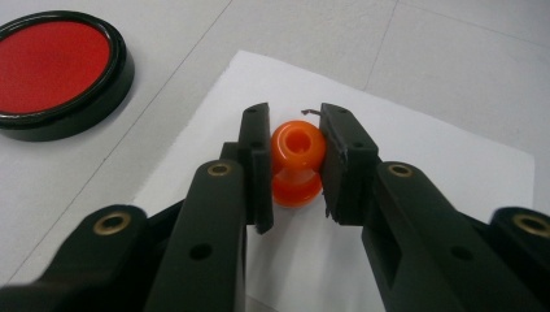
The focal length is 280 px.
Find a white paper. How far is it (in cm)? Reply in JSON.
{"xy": [308, 268], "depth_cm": 10.1}
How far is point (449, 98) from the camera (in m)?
0.14
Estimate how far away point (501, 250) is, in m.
0.06
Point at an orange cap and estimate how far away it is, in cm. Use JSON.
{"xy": [298, 147], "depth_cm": 10.3}
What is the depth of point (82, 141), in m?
0.12
